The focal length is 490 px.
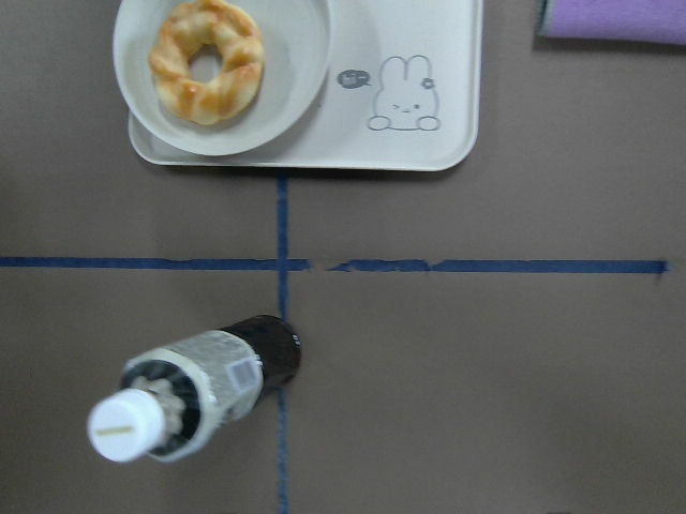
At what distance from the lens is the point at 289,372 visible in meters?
0.406

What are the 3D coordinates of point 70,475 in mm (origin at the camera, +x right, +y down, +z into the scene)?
(-264, 213, 475)

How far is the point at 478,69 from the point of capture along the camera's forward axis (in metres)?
0.405

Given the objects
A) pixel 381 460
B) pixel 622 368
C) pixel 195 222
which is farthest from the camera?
pixel 195 222

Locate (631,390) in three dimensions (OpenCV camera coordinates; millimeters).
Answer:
(226, 106, 386)

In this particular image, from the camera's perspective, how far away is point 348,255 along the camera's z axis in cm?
43.0

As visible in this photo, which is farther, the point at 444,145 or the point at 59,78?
the point at 59,78

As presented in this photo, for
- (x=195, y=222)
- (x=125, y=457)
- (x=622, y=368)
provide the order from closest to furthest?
(x=125, y=457)
(x=622, y=368)
(x=195, y=222)

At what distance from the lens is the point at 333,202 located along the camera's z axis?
43.2cm

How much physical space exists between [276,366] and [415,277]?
0.137 meters

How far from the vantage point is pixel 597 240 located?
392mm

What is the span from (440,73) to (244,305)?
0.863 ft

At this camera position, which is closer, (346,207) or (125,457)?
(125,457)

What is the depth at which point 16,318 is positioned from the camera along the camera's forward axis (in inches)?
19.23

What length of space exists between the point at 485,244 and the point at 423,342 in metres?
0.096

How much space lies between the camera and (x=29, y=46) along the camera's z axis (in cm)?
49.0

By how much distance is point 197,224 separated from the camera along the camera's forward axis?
1.492ft

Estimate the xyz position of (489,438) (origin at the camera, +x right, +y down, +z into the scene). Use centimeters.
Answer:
(12.0, 15.1, 40.7)

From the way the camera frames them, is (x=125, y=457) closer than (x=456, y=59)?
Yes

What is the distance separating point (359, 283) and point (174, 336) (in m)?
0.181

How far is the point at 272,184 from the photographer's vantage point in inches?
17.41

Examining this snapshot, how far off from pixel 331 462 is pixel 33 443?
298mm

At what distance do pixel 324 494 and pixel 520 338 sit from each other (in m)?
0.215
